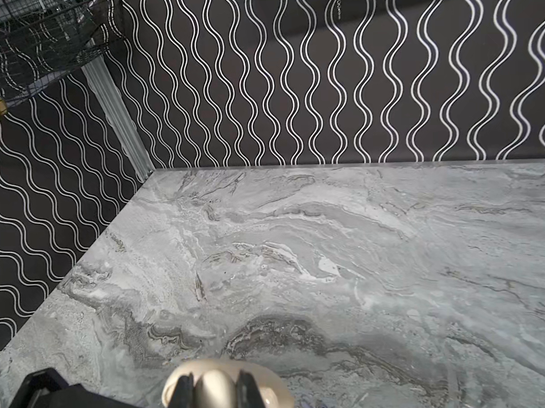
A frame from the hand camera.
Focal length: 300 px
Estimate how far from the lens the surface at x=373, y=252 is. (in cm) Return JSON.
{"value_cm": 43.3}
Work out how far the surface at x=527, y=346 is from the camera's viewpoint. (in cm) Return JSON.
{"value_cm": 32.5}
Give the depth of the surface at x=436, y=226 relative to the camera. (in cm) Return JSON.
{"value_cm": 45.2}
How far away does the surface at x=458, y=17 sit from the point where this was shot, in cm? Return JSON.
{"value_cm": 46.8}
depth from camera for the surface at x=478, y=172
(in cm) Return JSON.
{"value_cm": 51.5}
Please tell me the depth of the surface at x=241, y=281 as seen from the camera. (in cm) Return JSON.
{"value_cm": 43.0}
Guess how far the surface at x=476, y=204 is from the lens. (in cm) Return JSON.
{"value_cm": 46.9}
